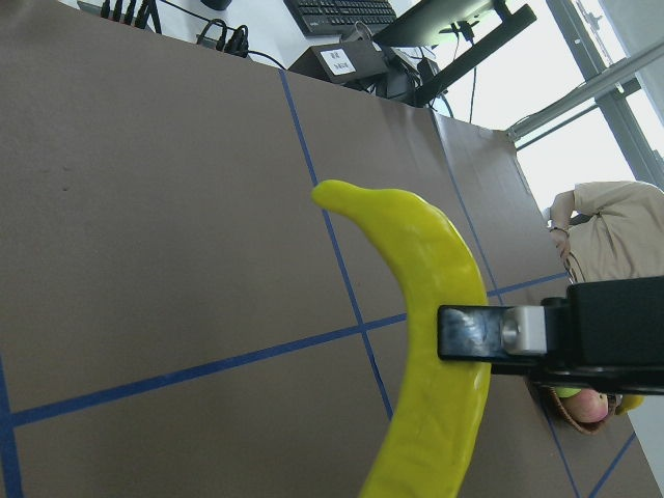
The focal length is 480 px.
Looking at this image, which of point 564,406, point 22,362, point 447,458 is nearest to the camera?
point 447,458

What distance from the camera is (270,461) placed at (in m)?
0.467

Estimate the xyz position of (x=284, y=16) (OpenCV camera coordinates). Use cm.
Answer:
(-9.4, -47.0, 96.3)

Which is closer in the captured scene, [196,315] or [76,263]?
[76,263]

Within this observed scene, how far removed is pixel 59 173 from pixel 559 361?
0.431 metres

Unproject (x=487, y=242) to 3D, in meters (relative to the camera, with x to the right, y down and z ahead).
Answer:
(0.310, -0.018, 0.964)

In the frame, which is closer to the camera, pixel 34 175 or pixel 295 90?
pixel 34 175

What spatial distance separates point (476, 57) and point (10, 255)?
95.2cm

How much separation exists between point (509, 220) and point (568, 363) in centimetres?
97.3

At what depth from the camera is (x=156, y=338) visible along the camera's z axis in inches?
17.17

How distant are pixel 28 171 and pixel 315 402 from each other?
1.174 ft

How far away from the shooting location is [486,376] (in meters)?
0.194

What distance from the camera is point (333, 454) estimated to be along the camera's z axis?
52.0 centimetres

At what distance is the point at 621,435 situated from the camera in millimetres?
1063

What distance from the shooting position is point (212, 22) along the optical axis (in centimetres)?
74.7

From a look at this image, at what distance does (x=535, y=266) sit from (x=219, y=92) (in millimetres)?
804

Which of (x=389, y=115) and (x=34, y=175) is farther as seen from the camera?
(x=389, y=115)

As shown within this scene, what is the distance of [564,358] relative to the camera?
168 mm

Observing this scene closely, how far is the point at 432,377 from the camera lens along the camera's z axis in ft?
0.645

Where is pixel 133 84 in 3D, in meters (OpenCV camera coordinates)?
(-0.215, -0.181, 0.522)

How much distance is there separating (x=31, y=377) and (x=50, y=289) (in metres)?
0.070

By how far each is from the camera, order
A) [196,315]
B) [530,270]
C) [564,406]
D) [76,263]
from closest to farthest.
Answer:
1. [76,263]
2. [196,315]
3. [564,406]
4. [530,270]

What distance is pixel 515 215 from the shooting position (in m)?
1.118
